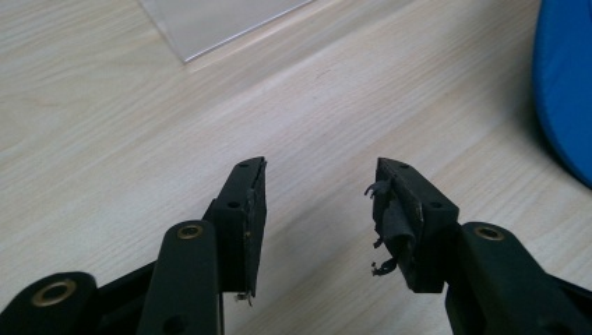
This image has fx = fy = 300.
Compare the spot at column 272, row 207 with the spot at column 478, row 30: which one is closer to the camera?
The spot at column 272, row 207.

Compare the spot at column 482, row 52 with the spot at column 231, row 159: which one is closer to the camera?
The spot at column 231, row 159.

is the spot at column 338, row 147 further away than 3 inches from cam
(Y/N)
Y.

Estimate how far the spot at column 231, row 159 lies from the spot at column 338, row 147 in the physical scene. No need to be exact. Say it as you would aloud.
Two inches.

Distance of the spot at column 513, row 129 from the lens? No need to be exact. Say it as you would aloud.
Six inches.

Less than 5 inches between the lens and the spot at column 172, row 109? (Y/N)
N.

